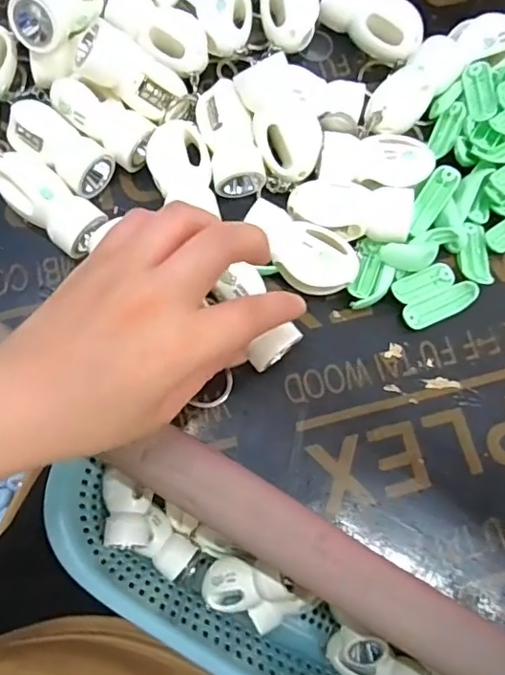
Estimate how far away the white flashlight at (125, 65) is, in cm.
30.0
